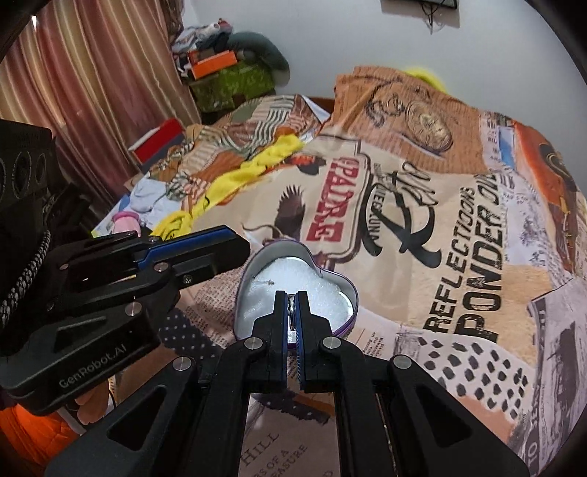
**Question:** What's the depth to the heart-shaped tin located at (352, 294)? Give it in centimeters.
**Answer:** 17.0 centimeters.

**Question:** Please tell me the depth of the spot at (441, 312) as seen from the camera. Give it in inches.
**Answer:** Its depth is about 6.2 inches.

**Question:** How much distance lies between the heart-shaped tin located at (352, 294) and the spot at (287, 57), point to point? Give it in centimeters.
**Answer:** Around 165.6 centimeters, point to point.

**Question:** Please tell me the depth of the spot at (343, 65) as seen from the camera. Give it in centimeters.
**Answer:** Its depth is about 104.0 centimeters.

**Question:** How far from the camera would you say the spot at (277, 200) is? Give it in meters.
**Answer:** 0.259 meters from the camera.

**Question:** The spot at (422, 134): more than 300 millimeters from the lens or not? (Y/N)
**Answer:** Y

